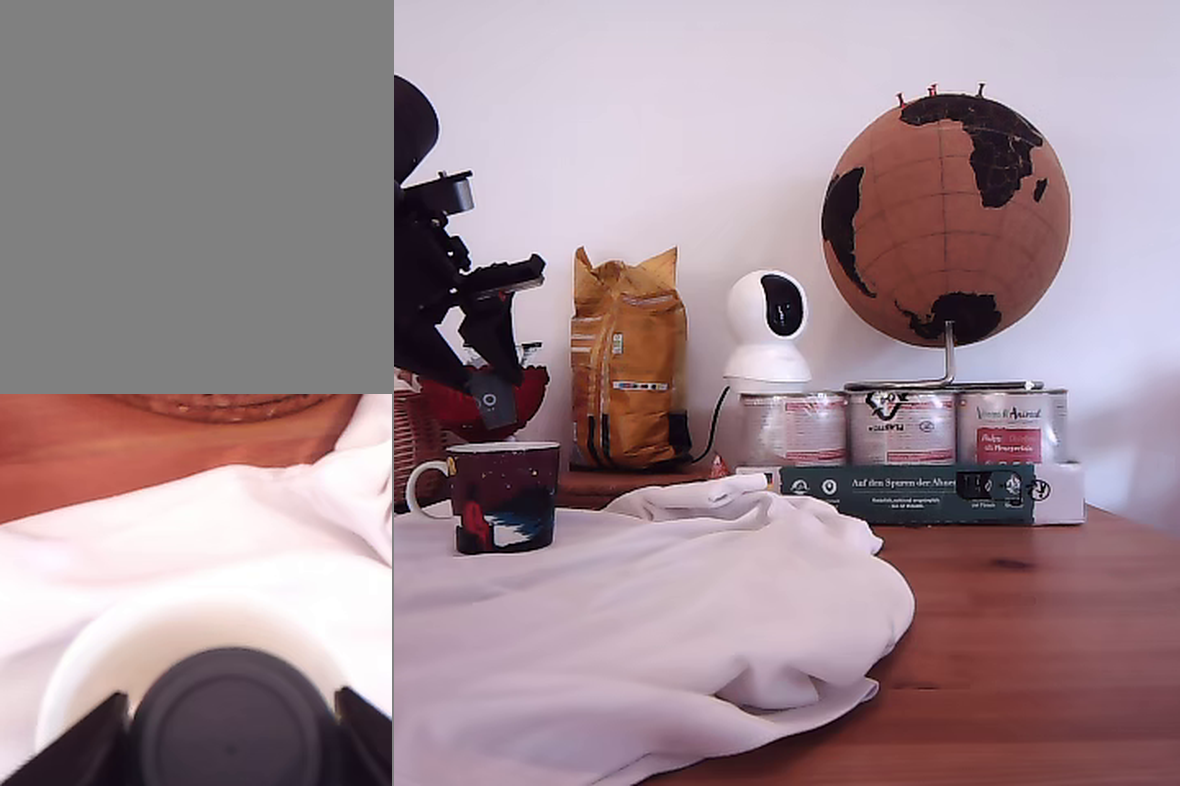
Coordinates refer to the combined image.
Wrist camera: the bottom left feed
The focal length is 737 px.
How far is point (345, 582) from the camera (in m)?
0.285
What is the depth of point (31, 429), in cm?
30.2
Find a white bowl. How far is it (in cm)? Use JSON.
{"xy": [100, 667], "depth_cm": 19.1}
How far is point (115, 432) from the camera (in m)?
0.306
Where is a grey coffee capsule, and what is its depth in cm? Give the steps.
Location: (236, 757)
Edge pixels: (128, 761), (338, 761)
Span in the image = 338 - 128 = 210 px
Actual span ≈ 3.1 cm
Depth = focal length * actual span / span in the image = 737 * 3.1 / 210 = 10.9 cm
